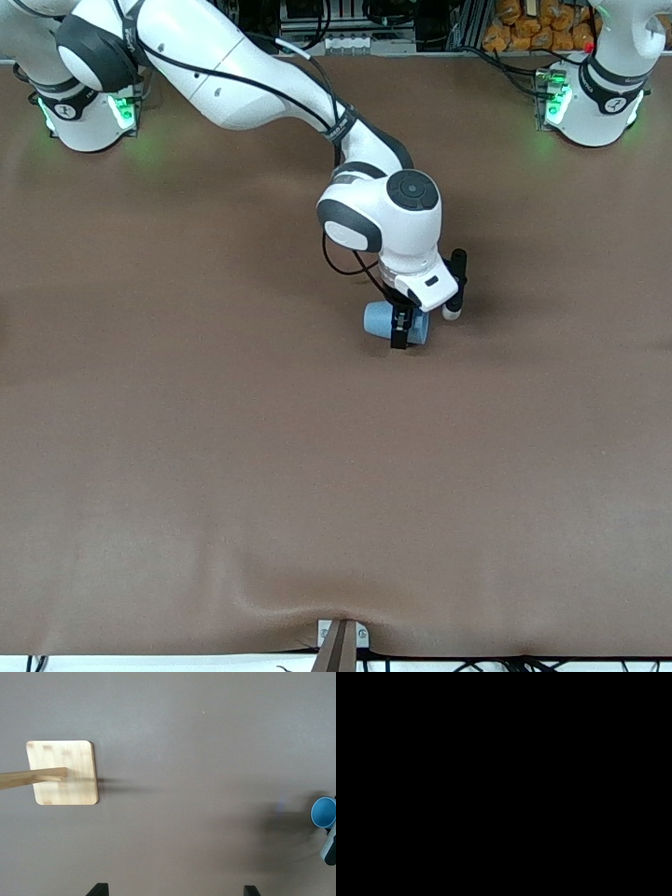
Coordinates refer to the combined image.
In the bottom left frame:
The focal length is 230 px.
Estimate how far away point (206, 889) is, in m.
0.66
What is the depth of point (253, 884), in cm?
65.6
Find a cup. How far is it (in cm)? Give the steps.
Position in the image: (326, 812)
Endpoints: (315, 826), (333, 798)
Size in pixels = √((333 − 315)² + (826 − 798)²) = 33 px
True size ≈ 7.2 cm
Distance = focal length × true size / size in pixels = 230 × 7.2 / 33 = 50.2 cm
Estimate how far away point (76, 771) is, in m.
0.57
